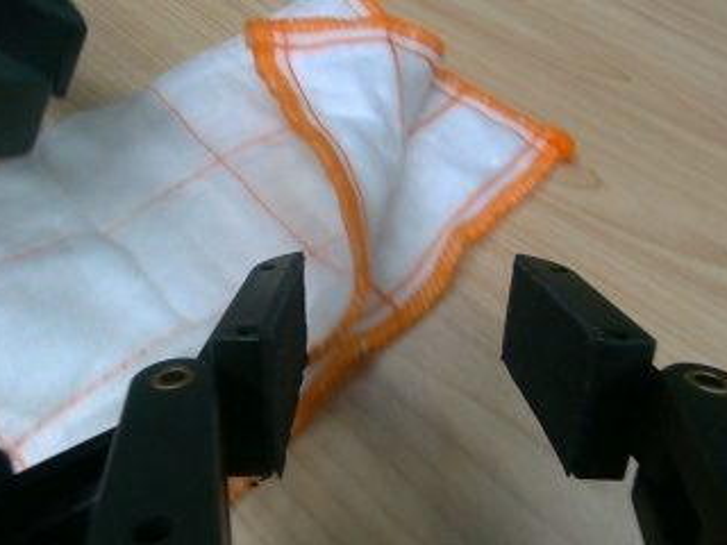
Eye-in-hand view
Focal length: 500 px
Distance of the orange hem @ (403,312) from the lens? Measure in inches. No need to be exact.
6 in
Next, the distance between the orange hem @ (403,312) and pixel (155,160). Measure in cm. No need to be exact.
10 cm
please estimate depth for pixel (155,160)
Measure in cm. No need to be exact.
17 cm
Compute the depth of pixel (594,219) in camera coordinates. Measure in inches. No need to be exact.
7 in
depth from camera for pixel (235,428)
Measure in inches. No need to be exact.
3 in
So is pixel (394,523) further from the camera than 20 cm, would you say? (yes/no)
No
